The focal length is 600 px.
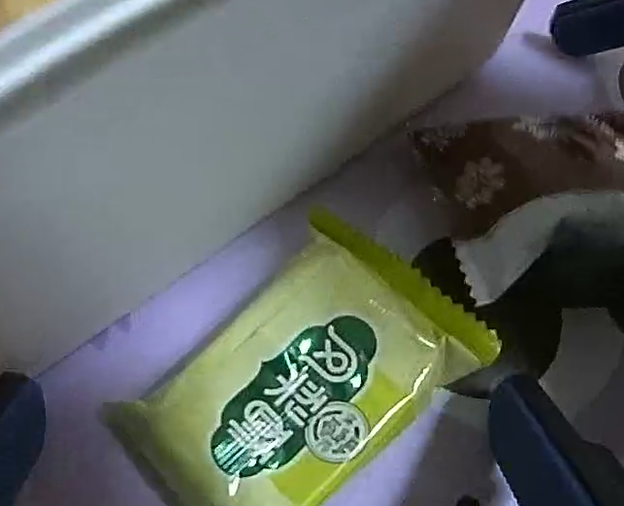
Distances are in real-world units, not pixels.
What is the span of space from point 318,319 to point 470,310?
0.039 meters

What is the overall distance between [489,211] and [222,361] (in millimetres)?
68

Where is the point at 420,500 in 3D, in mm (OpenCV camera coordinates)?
(23, 52, 116)

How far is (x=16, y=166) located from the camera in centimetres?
6.2

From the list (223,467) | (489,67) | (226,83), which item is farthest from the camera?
(489,67)

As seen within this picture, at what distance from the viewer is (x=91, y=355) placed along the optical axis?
0.125 metres

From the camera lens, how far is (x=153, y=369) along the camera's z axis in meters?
0.124

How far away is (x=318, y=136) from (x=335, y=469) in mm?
64

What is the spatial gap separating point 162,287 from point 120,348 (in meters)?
0.017

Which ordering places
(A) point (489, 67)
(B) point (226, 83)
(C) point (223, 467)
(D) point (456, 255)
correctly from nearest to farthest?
(B) point (226, 83) → (C) point (223, 467) → (D) point (456, 255) → (A) point (489, 67)

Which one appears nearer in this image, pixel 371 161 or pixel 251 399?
pixel 251 399

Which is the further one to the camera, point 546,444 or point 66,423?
point 66,423

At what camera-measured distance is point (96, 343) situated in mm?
126

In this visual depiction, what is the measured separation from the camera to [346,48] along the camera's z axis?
9.5 centimetres

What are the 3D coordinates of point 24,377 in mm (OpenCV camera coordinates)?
(-54, 25, 103)

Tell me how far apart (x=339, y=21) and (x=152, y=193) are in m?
0.039

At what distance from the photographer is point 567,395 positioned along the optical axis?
4.91 inches

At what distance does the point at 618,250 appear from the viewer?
111 millimetres

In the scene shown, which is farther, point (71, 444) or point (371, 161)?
point (371, 161)

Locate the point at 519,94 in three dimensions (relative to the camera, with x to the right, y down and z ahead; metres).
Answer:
(0.059, -0.044, 0.157)

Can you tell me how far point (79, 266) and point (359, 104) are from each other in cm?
6.4

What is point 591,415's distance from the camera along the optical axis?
12.3 centimetres

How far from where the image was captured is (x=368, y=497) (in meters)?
0.116
